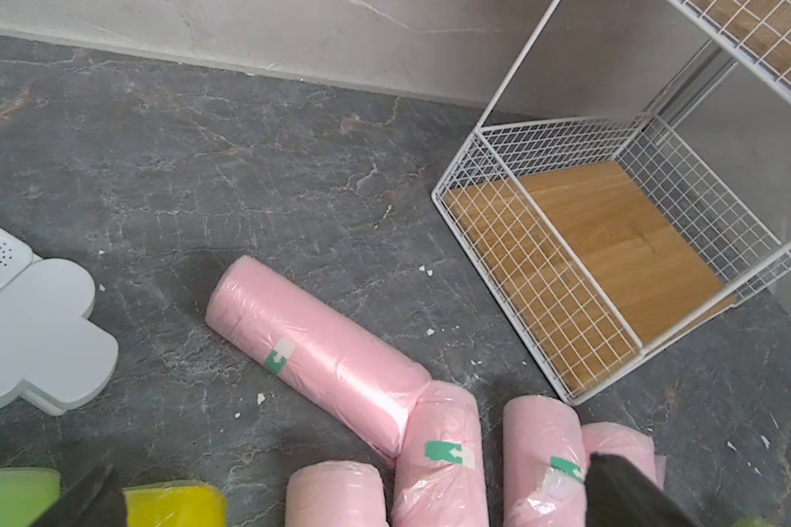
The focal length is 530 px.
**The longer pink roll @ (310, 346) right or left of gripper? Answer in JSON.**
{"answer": "left"}

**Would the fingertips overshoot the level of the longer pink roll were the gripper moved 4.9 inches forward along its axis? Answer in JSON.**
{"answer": false}

